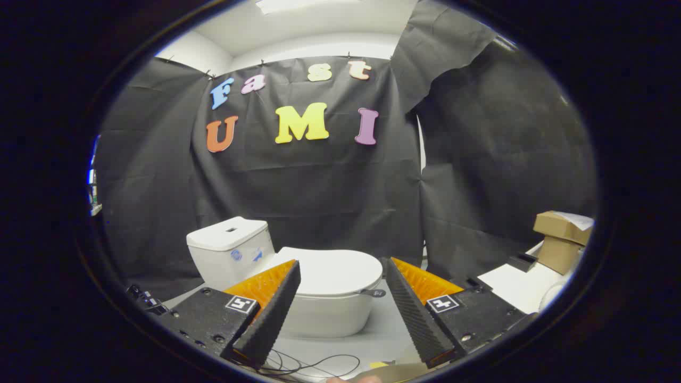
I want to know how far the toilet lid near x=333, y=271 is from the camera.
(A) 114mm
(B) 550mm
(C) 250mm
B
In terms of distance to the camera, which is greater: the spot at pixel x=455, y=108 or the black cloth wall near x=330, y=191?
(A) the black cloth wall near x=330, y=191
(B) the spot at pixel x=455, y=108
A
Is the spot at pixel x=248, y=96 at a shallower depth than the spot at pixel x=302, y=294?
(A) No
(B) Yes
A
